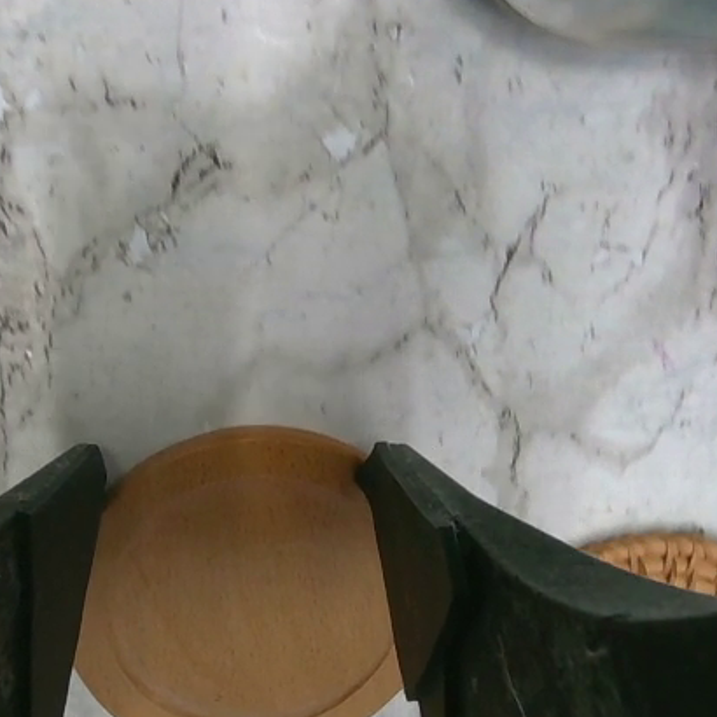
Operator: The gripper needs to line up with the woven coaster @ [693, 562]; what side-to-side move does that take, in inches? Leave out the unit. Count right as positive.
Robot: +4.5
